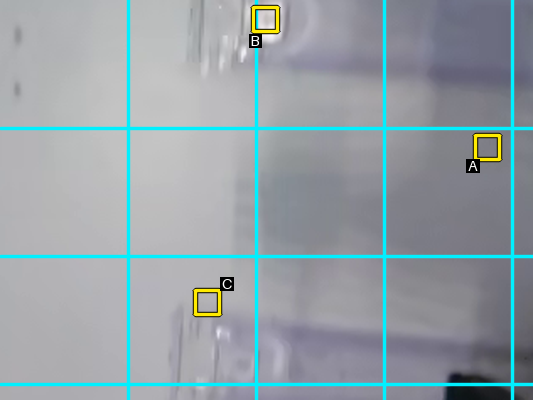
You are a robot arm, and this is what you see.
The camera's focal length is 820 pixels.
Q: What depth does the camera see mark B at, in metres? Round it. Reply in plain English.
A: It's roughly 0.28m from the lens.
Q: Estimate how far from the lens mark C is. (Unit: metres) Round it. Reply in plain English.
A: Looks like 0.30m.
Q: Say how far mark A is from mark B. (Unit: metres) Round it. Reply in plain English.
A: I get 0.09m.
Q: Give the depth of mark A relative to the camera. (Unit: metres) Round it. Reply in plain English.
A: 0.28m or so.
